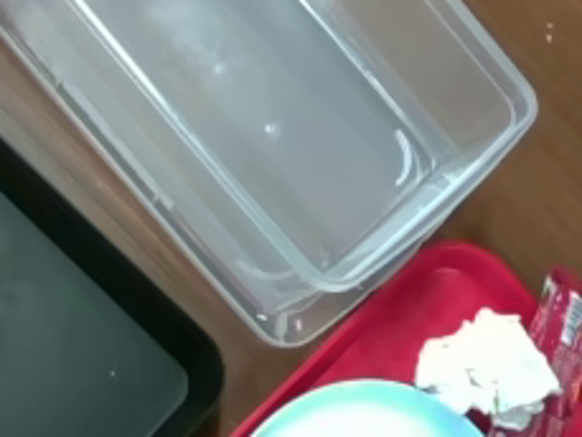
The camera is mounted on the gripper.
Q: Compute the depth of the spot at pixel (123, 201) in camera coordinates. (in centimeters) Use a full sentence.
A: The spot at pixel (123, 201) appears at a camera distance of 47.0 centimeters.
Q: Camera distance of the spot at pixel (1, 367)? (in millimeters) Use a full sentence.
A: The depth of the spot at pixel (1, 367) is 421 millimeters.
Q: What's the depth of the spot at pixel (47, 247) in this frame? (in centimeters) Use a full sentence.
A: The distance between the lens and the spot at pixel (47, 247) is 44.8 centimeters.
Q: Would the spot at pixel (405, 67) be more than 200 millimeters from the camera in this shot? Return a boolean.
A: true
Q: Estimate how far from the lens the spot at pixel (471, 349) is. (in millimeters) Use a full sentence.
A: From the lens, the spot at pixel (471, 349) is about 464 millimeters away.
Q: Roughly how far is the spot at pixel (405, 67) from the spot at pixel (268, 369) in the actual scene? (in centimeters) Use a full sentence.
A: The estimated distance from the spot at pixel (268, 369) to the spot at pixel (405, 67) is 21.1 centimeters.
